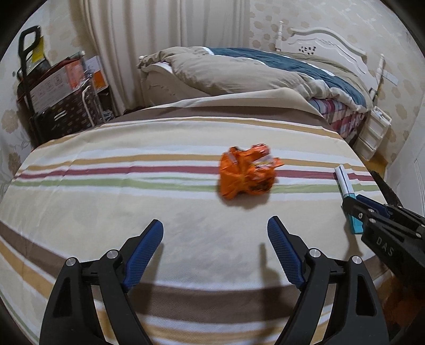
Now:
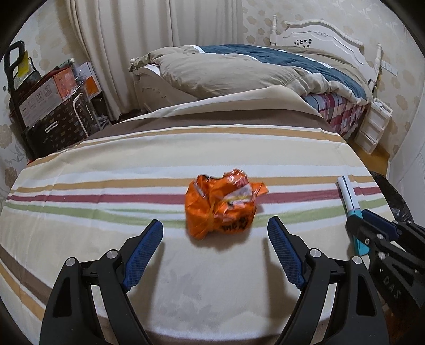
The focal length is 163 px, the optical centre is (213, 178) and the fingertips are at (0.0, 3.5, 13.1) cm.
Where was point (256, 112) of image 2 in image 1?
[267, 109]
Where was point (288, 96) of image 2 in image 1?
[294, 97]
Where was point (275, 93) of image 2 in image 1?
[283, 94]
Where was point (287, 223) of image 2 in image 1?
[297, 192]
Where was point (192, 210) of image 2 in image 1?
[226, 172]
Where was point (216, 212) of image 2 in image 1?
[247, 173]
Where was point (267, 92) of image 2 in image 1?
[277, 93]
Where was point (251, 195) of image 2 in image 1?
[272, 162]
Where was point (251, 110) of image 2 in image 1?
[263, 107]
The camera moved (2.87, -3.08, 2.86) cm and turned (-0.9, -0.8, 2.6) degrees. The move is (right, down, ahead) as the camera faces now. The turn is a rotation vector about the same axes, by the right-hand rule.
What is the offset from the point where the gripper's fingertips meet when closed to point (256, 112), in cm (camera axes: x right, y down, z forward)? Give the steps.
In image 1: (267, 109)
Lens distortion: too large to triangulate
Estimated depth ≈ 23.0 cm
Right of the camera ≈ 6.7 cm
Down from the camera ≈ -10.1 cm
Offset = (right, down, depth) - fingertips = (6.7, -10.1, 23.0) - (0.0, 3.5, 13.1) = (6.7, -13.6, 9.9) cm
Between the fingers? no
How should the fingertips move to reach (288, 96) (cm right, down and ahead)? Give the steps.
In image 1: (294, 97)
Lens distortion: too large to triangulate
Estimated depth ≈ 21.7 cm
Right of the camera ≈ 11.9 cm
Down from the camera ≈ -13.1 cm
Offset = (right, down, depth) - fingertips = (11.9, -13.1, 21.7) - (0.0, 3.5, 13.1) = (11.9, -16.6, 8.6) cm
Between the fingers? no
